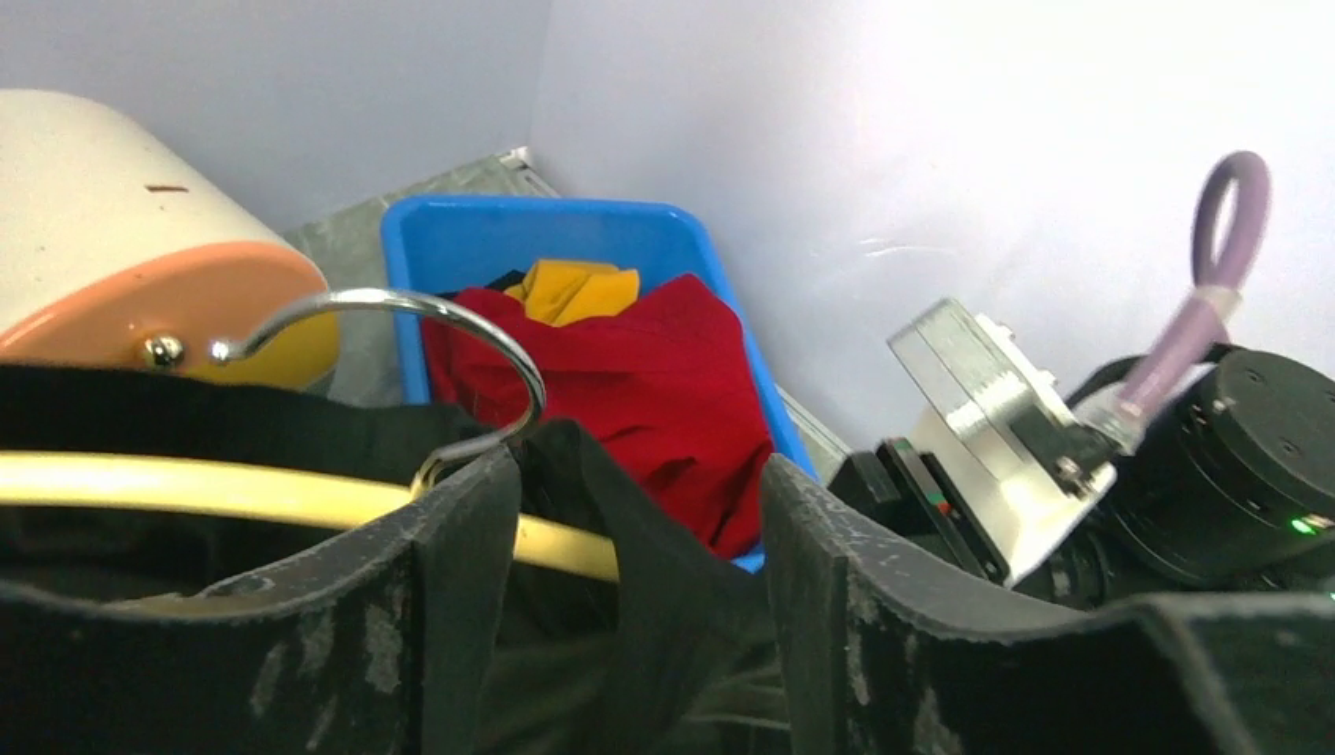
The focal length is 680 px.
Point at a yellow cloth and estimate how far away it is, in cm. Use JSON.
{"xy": [567, 291], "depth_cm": 62.6}
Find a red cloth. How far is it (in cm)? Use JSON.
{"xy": [646, 370], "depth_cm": 54.0}
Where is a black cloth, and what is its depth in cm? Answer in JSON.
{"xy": [632, 667], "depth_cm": 16.1}
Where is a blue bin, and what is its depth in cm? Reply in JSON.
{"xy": [460, 239], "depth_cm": 63.6}
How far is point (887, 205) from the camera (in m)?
0.63
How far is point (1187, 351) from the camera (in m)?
0.17
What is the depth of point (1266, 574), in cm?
21.6
